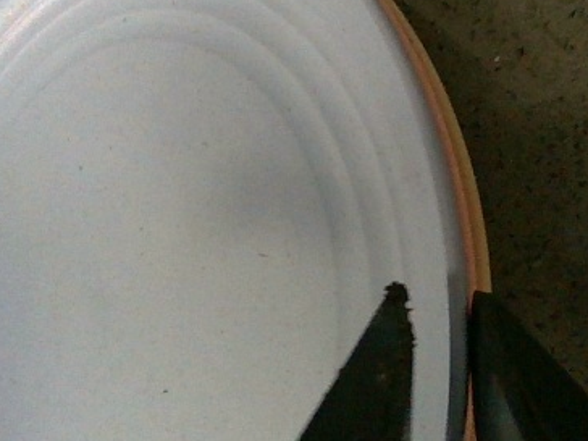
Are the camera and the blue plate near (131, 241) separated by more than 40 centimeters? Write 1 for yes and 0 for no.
0
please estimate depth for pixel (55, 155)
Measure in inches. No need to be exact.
Estimated at 7 inches.
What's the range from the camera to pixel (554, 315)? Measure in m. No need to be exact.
Maybe 0.14 meters.
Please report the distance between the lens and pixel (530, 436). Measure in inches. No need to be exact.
About 3 inches from the camera.
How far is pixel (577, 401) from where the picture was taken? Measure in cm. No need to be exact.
Pixel (577, 401) sits about 7 centimeters away.
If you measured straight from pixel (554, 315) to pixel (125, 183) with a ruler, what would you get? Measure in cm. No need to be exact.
Around 11 centimeters, point to point.
